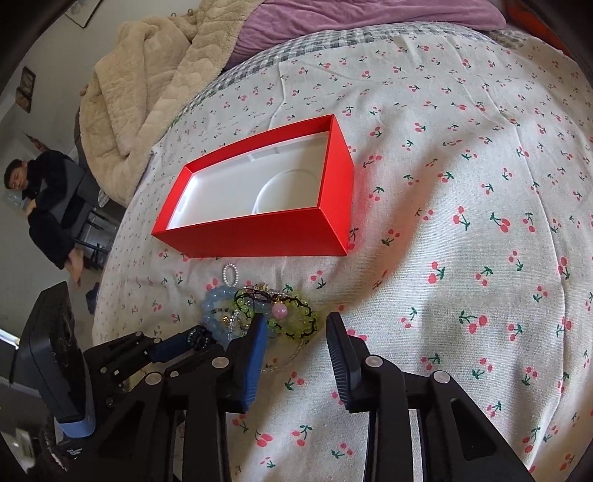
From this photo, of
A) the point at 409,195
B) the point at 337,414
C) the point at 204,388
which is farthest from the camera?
the point at 409,195

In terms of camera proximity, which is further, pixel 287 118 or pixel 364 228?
pixel 287 118

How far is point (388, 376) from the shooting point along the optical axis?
6.5 centimetres

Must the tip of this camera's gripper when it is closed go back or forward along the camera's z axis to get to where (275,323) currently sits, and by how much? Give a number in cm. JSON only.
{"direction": "forward", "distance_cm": 3.3}

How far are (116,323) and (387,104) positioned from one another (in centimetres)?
49.0

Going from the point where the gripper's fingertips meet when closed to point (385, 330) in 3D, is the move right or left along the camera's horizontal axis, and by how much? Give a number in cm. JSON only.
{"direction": "right", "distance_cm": 5.0}

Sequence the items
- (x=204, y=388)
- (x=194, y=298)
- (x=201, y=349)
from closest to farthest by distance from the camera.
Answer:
(x=204, y=388) < (x=201, y=349) < (x=194, y=298)

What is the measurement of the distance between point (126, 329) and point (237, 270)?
0.229 metres

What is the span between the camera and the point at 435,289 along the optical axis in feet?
0.402

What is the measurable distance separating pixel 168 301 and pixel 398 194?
252 millimetres

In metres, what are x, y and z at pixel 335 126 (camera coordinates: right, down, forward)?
(0.028, -0.098, 0.145)

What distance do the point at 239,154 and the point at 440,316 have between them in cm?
21.4

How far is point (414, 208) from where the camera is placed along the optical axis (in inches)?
5.36

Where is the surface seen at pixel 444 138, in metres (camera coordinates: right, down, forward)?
(0.133, -0.110, 0.153)

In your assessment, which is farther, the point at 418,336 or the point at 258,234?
the point at 258,234

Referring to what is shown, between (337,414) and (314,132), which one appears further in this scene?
(314,132)

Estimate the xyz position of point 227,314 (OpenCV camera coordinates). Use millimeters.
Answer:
(-61, 47, 189)

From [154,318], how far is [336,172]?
0.248 metres

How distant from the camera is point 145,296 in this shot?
0.252 meters

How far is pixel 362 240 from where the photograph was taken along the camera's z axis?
0.156 meters

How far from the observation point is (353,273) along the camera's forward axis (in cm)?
14.9

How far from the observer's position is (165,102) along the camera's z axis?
0.464m

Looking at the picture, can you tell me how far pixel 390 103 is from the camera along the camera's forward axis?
189mm

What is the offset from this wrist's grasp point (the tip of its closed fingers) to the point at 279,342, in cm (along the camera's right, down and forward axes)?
(-1.4, 2.3, 3.0)

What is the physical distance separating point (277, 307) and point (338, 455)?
114 millimetres

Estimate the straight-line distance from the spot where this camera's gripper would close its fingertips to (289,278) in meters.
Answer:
0.050

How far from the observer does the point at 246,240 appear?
16.6 centimetres
